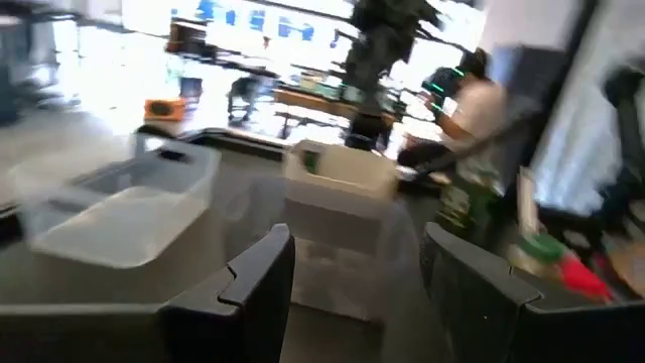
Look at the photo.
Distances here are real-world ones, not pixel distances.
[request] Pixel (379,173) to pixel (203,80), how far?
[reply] Approx. 127.6 inches.
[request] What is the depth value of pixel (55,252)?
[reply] Approx. 13.8 inches.
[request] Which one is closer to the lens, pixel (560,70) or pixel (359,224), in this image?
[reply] Pixel (359,224).
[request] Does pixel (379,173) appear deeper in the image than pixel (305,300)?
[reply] Yes.
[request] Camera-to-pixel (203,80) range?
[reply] Approx. 134.2 inches.
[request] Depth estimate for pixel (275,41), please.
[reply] Approx. 128.6 inches.
